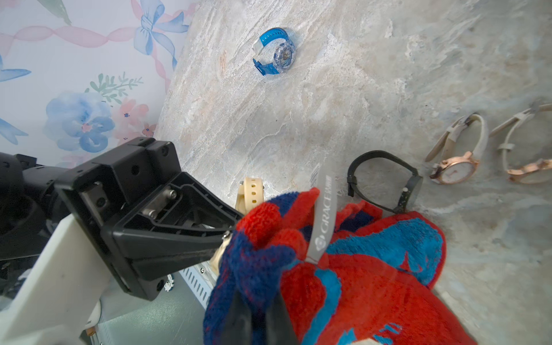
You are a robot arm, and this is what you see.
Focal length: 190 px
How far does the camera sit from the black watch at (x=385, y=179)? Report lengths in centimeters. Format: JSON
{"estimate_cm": 23.6}
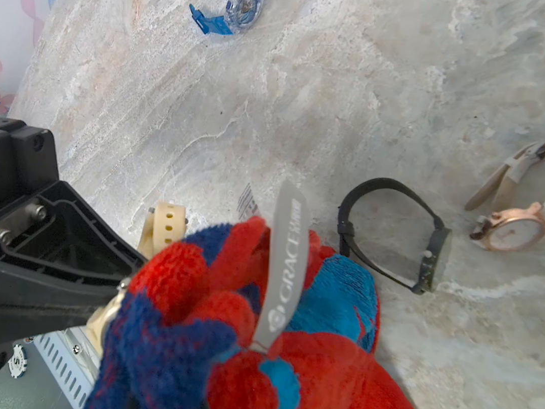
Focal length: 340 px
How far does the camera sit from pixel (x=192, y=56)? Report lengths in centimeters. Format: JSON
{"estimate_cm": 36.9}
